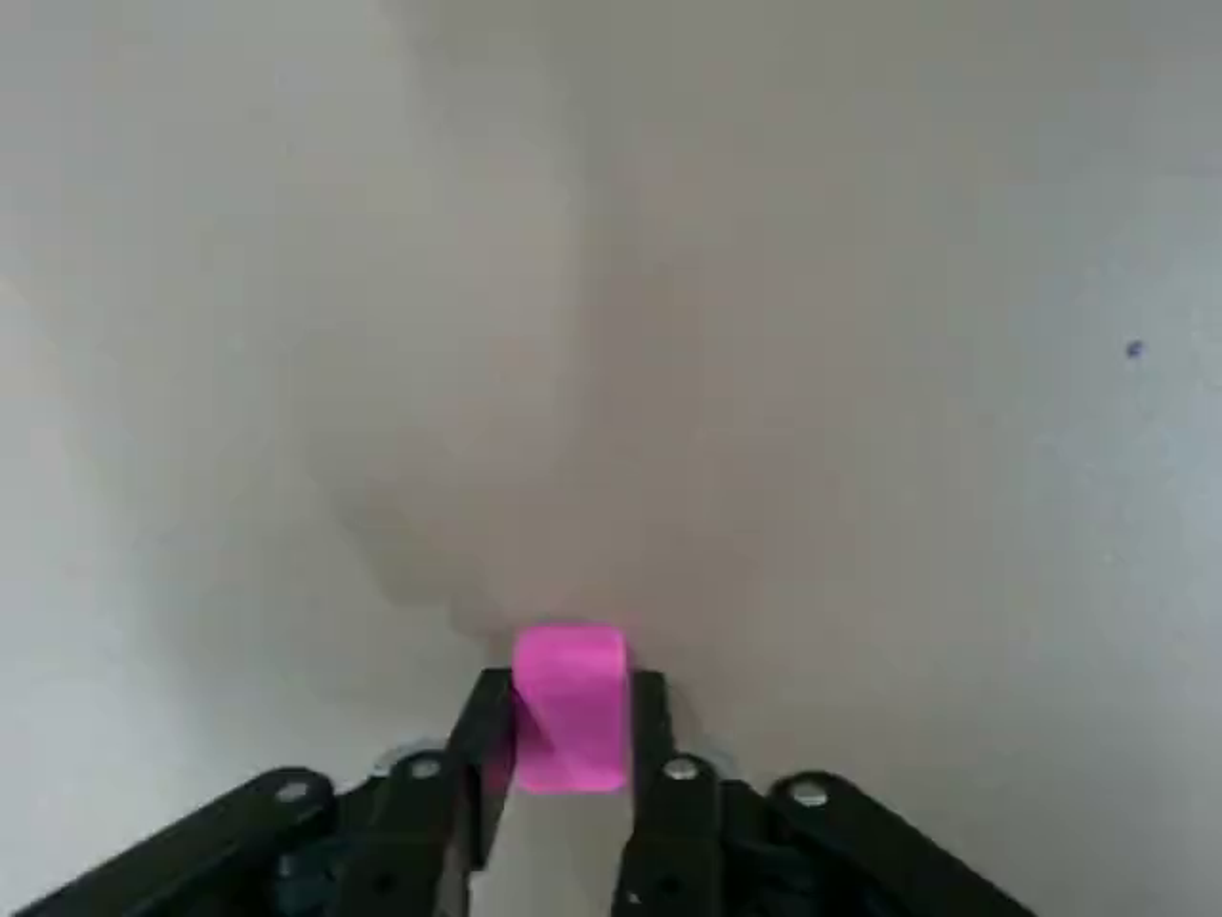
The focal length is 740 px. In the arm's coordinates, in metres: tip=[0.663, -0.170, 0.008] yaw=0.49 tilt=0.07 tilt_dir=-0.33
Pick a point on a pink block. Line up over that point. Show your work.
Pink block: at (569, 667)
Going straight down, the gripper lands at: (575, 709)
Offset right in the image ≈ -0.001 m
Offset up in the image ≈ 0.011 m
Image right, in the arm's axes = (cos(yaw), sin(yaw)) = (cos(0.49), sin(0.49)) = (0.882, 0.471)
Image up, in the arm's axes = (-sin(yaw), cos(yaw)) = (-0.471, 0.882)
Move = offset right * image right + offset up * image up = -0.001 * (0.882, 0.471) + 0.011 * (-0.471, 0.882) = (-0.006, 0.009) m
New position = tip + move = (0.663, -0.170) + (-0.006, 0.009) = (0.657, -0.161) m
Distance to move = sqrt((-0.006)^2 + 0.009^2) = 0.011 m
Lined up to begin with (within 0.02 m)? 0.011 < 0.02, so yes
